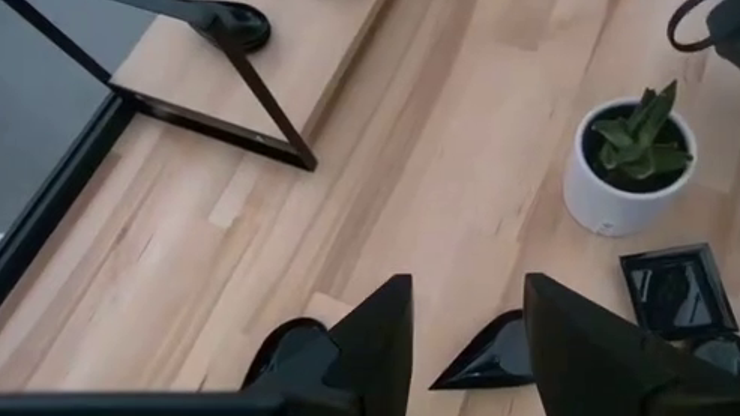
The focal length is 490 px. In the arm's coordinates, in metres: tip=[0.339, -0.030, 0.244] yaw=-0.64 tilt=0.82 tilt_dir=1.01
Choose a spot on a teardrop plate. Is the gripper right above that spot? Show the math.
Teardrop plate: pixel (487, 364)
Going straight down, the gripper lands at: (475, 407)
Offset right in the image: about 0.009 m
Offset up in the image: about 0.025 m
Image right, in the arm's axes = (cos(yaw), sin(yaw)) = (cos(-0.64), sin(-0.64)) = (0.802, -0.597)
Image up, in the arm's axes = (-sin(yaw), cos(yaw)) = (0.597, 0.802)
Move = offset right * image right + offset up * image up = 0.009 * (0.802, -0.597) + 0.025 * (0.597, 0.802) = (0.022, 0.015) m
New position = tip + move = (0.339, -0.030) + (0.022, 0.015) = (0.361, -0.015) m
Length of the move = sqrt(0.022^2 + 0.015^2) = 0.027 m
Lined up (within 0.02 m)? 0.027 >= 0.02, so no
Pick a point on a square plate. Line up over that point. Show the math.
Square plate: pixel (670, 281)
Going straight down, the gripper lands at: (475, 407)
Offset right in the image: about 0.140 m
Offset up in the image: about 0.080 m
Image right, in the arm's axes = (cos(yaw), sin(yaw)) = (cos(-0.64), sin(-0.64)) = (0.802, -0.597)
Image up, in the arm's axes = (-sin(yaw), cos(yaw)) = (0.597, 0.802)
Move = offset right * image right + offset up * image up = 0.140 * (0.802, -0.597) + 0.080 * (0.597, 0.802) = (0.160, -0.019) m
New position = tip + move = (0.339, -0.030) + (0.160, -0.019) = (0.499, -0.049) m
Length of the move = sqrt(0.160^2 + (-0.019)^2) = 0.161 m
Lined up before the move (within 0.02 m)? 0.161 >= 0.02, so no
